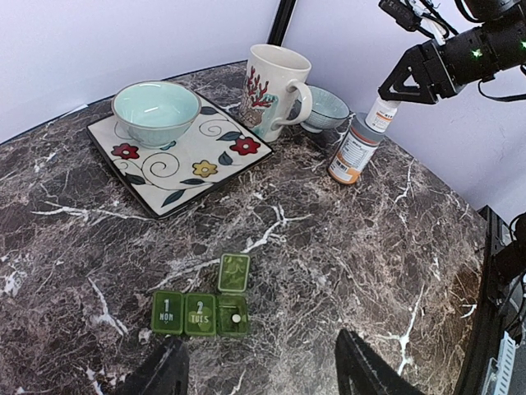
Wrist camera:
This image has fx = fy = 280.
Q: Tell me which way, left or right, the TCP should go for the flowered square plate at (170, 176).
A: Left
Q: How far forward must the end effector still travel before its fingertips draw level with the flowered square plate at (170, 176)?
A: Roughly 26.5 centimeters
